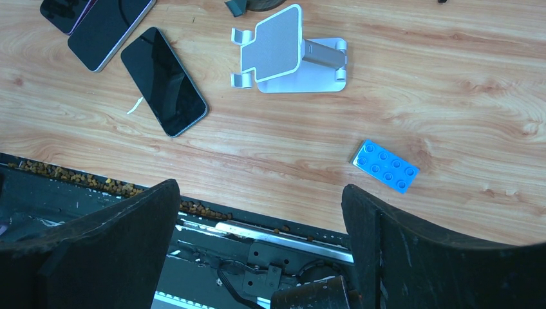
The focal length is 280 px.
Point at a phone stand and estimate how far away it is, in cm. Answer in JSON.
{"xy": [298, 64], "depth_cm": 25.5}
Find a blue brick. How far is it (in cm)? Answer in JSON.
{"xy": [374, 159], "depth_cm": 30.1}
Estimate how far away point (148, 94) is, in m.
0.382
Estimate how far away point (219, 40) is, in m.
0.371
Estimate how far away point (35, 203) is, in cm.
42.3
